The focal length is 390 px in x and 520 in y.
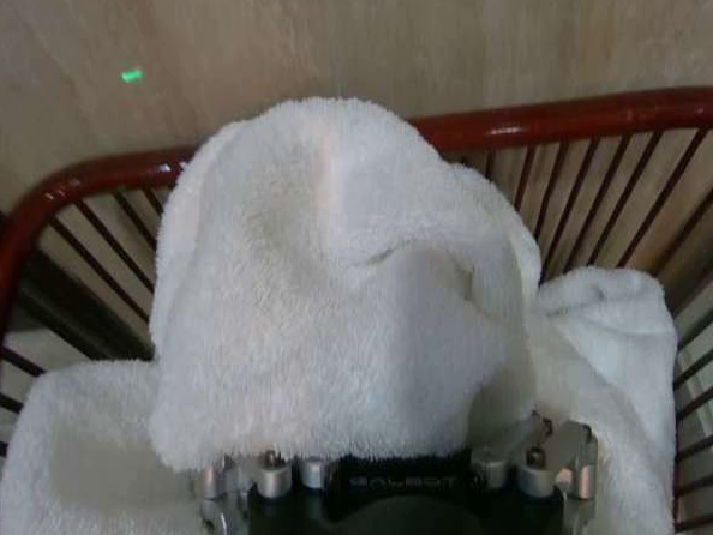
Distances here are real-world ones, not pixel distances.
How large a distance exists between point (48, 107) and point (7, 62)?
2.1 cm

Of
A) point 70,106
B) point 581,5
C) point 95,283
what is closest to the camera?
point 581,5

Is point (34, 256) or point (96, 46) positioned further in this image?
point (34, 256)

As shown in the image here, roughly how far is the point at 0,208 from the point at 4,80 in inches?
3.68

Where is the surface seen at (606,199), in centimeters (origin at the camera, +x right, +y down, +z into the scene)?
(15.7, -3.2, 23.6)

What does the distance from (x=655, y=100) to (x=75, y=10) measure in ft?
0.94

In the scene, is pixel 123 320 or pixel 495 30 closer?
pixel 495 30

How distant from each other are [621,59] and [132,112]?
10.72 inches

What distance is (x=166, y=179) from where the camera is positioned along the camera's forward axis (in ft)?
0.74

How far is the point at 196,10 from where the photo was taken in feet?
0.61

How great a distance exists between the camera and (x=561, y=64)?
0.683 feet

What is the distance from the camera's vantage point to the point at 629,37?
19.9 cm

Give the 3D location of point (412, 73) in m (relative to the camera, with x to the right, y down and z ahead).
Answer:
(0.031, -0.080, 0.211)

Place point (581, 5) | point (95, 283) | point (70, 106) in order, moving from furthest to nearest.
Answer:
point (95, 283)
point (70, 106)
point (581, 5)

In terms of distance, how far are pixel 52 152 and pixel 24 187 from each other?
0.129 ft

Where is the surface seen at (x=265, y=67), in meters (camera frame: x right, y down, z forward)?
(-0.048, -0.079, 0.207)

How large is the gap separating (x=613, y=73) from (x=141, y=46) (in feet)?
0.83

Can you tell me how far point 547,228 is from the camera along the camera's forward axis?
26.0 centimetres

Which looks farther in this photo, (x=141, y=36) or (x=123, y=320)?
(x=123, y=320)

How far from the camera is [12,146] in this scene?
238 mm

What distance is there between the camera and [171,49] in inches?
7.86

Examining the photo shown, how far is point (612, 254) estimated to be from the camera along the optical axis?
0.880ft

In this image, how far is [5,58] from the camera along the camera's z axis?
0.663ft
